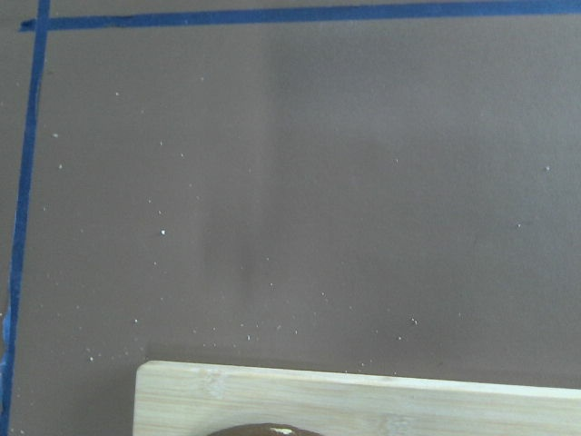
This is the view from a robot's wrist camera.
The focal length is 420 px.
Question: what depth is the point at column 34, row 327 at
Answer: 29.7 centimeters

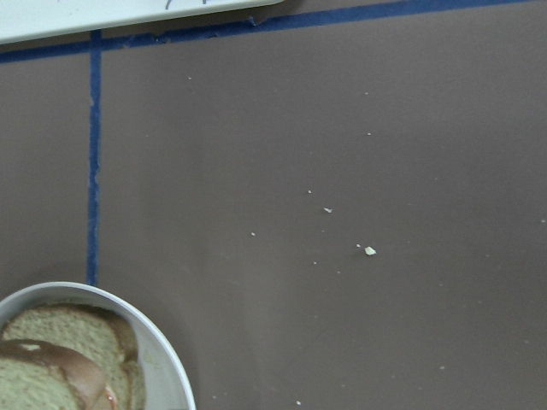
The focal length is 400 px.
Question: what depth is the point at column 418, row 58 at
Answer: 26.1 centimeters

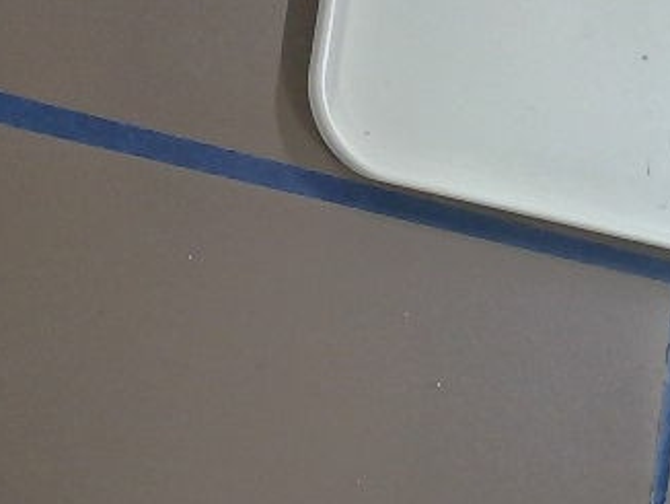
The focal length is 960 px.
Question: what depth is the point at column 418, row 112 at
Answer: 36.2 centimeters

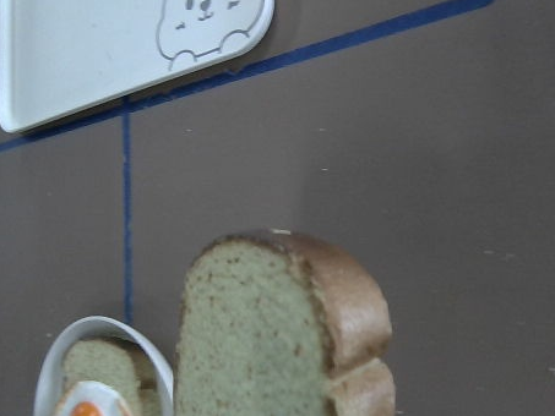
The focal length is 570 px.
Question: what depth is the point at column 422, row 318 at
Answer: 32.7 centimeters

